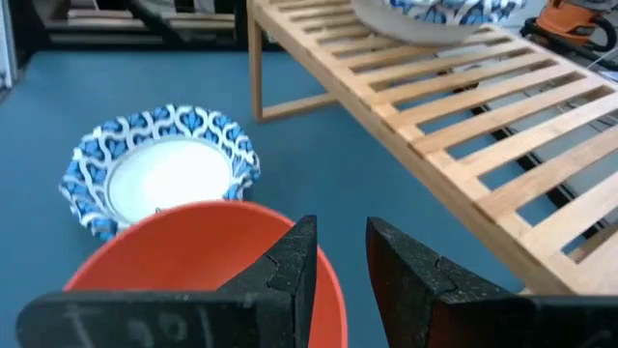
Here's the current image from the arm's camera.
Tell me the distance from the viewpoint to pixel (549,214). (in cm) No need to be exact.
41 cm

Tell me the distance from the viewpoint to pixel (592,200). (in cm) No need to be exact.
18 cm

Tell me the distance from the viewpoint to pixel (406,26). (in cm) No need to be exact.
28 cm

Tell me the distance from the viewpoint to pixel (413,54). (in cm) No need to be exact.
29 cm

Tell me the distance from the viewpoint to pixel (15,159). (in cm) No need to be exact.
37 cm

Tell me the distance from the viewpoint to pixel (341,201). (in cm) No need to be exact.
38 cm

